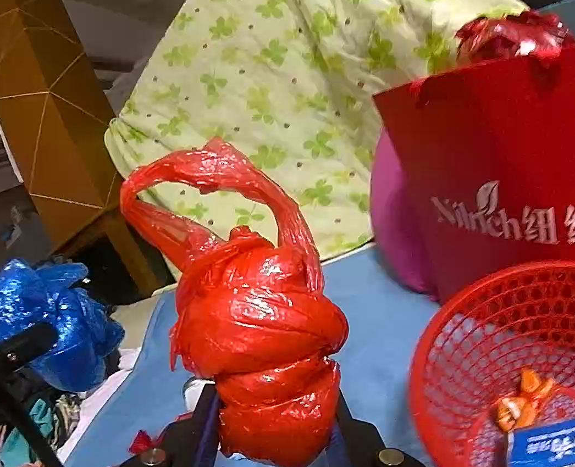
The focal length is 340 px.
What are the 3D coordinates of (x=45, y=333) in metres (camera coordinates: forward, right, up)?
(0.158, -0.146, -0.053)

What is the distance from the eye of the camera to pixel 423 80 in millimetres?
278

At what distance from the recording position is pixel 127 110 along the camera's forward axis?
124.1 cm

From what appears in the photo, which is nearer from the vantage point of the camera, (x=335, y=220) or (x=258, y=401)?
(x=258, y=401)

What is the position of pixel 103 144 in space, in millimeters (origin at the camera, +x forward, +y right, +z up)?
(1235, -753, 408)

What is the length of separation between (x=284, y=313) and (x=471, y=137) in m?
0.273

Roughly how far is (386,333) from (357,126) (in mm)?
693

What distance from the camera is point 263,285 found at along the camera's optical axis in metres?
0.094

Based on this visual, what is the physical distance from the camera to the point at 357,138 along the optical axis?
1016 mm

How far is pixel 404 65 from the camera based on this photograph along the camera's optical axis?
0.665 meters

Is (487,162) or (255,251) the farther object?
(487,162)

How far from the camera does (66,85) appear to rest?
1110 mm

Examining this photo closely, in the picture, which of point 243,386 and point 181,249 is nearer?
point 243,386

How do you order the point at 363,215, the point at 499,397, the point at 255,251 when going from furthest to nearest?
1. the point at 363,215
2. the point at 499,397
3. the point at 255,251

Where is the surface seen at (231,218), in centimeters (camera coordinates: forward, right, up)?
(112.8, -18.8, 5.1)

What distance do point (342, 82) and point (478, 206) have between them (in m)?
0.698

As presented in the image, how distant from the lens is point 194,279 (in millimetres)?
104

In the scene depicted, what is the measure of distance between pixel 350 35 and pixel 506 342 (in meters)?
0.781

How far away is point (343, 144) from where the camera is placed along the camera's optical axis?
1071mm

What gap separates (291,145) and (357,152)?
22.7 cm

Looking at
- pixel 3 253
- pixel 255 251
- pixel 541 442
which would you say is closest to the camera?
pixel 255 251

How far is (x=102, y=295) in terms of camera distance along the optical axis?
3.821 feet

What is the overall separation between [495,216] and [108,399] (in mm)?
848
